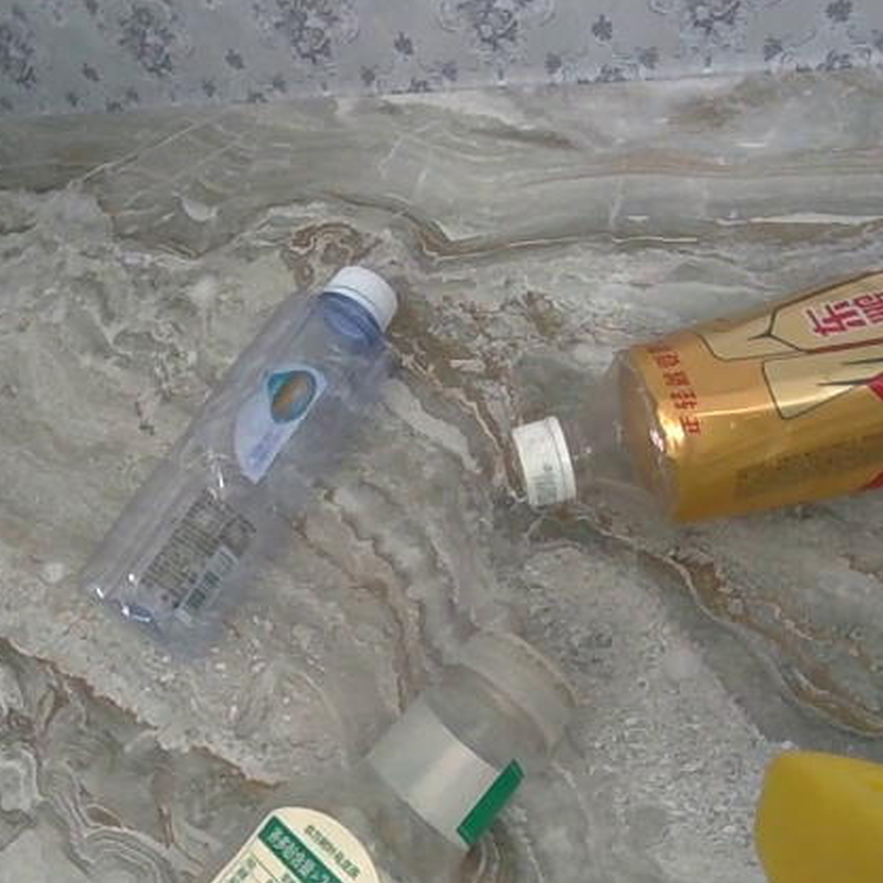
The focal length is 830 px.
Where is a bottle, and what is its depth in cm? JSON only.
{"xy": [174, 562], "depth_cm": 29.5}
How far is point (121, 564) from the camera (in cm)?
29.7
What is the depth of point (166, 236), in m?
0.48
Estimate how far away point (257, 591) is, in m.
0.34
